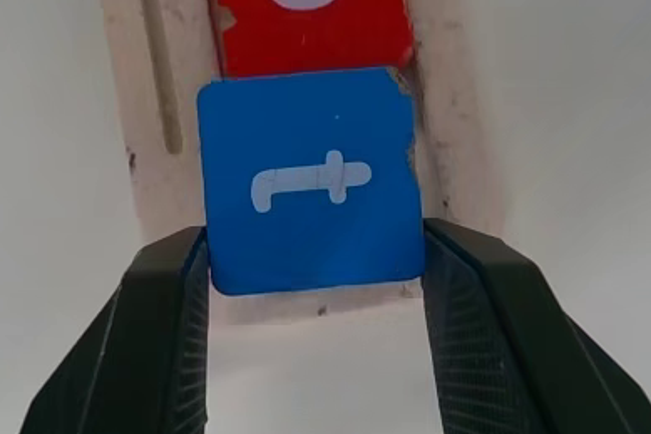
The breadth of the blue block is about 1.2 inches.
